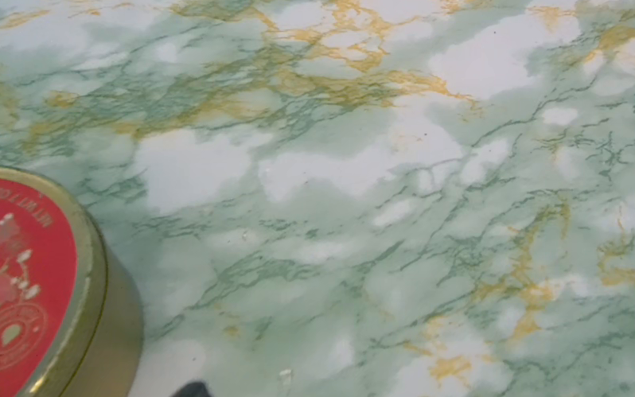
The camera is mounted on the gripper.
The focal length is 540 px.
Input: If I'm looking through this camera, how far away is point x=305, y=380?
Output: 189 millimeters.
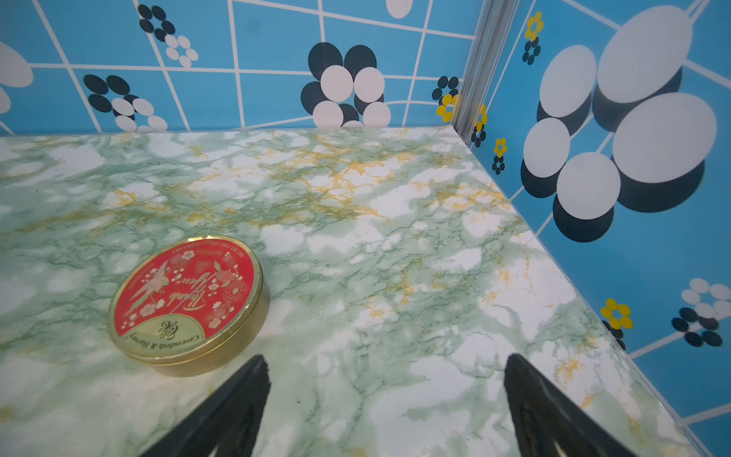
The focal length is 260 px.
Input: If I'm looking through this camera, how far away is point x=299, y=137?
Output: 420 millimeters.
